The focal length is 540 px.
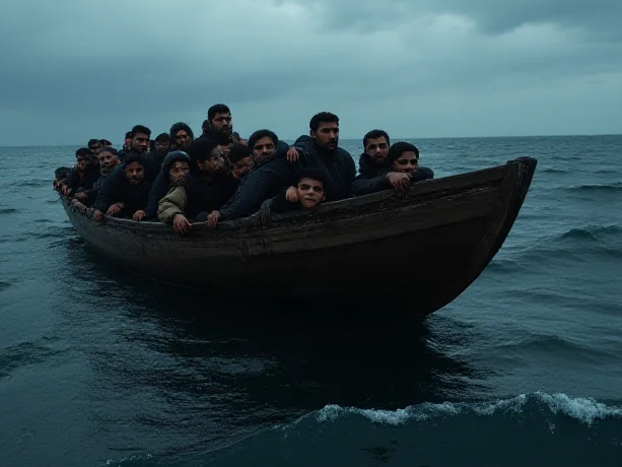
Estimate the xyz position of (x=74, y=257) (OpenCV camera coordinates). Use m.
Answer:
(-5.42, 0.54, 12.29)

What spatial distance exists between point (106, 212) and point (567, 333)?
7.52 metres

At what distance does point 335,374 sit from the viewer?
17.9ft

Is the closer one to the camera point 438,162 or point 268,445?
point 268,445

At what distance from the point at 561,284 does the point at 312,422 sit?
21.0 feet

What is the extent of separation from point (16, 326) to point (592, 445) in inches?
274

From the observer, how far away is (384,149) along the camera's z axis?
6.75 meters

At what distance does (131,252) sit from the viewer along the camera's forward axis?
8.90m

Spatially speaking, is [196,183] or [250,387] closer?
[250,387]

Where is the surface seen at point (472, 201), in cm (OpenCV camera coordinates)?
(151, -30, 515)

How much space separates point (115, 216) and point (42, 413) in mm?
5123

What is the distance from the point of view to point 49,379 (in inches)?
221

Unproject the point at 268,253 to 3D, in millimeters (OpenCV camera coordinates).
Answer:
(-498, 228, 6313)

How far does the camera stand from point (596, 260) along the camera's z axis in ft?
36.0

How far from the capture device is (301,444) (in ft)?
13.6

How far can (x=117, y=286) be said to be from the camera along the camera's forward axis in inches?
373

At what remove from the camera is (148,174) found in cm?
993

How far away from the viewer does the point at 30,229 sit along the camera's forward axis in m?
16.9

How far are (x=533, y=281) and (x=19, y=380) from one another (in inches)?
312

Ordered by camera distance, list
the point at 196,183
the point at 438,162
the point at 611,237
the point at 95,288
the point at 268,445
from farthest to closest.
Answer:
1. the point at 438,162
2. the point at 611,237
3. the point at 95,288
4. the point at 196,183
5. the point at 268,445

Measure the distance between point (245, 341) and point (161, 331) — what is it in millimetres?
1288

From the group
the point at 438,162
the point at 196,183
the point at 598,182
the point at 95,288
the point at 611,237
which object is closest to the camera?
the point at 196,183

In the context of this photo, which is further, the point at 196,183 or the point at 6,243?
the point at 6,243
